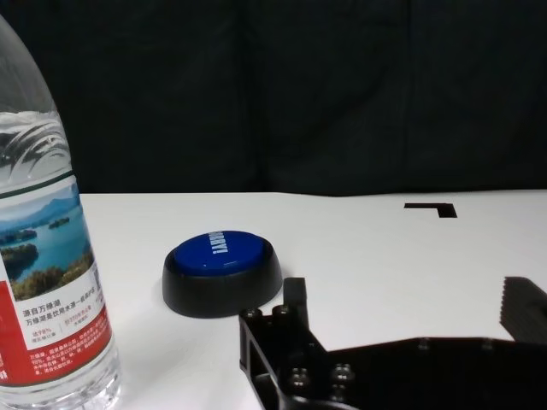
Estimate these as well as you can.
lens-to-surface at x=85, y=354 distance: 24.7 centimetres
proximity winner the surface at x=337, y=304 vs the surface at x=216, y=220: the surface at x=337, y=304
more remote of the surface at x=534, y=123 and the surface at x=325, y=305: the surface at x=534, y=123
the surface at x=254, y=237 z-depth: 38.8 centimetres
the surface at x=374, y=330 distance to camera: 31.9 centimetres
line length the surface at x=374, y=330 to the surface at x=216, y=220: 25.1 centimetres
